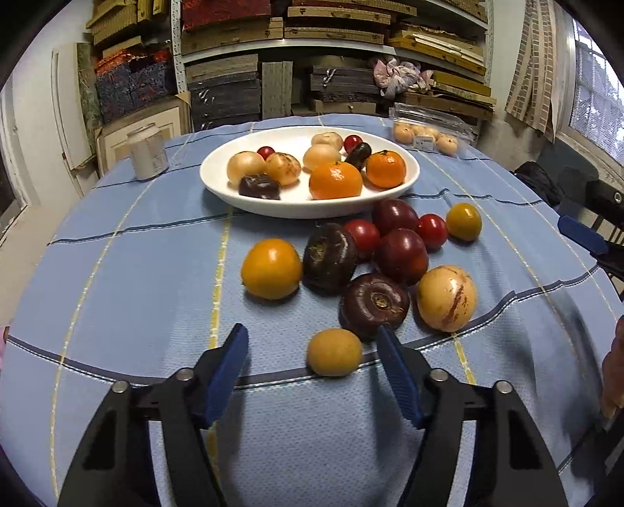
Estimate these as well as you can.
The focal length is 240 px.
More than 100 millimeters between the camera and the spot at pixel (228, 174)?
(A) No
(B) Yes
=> B
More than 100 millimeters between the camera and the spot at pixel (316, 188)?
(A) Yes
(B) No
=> A
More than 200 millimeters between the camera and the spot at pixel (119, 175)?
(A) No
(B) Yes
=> B
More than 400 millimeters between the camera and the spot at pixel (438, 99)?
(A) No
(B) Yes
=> B
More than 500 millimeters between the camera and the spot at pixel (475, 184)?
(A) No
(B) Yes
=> A
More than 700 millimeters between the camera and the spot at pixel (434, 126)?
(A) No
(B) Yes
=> A
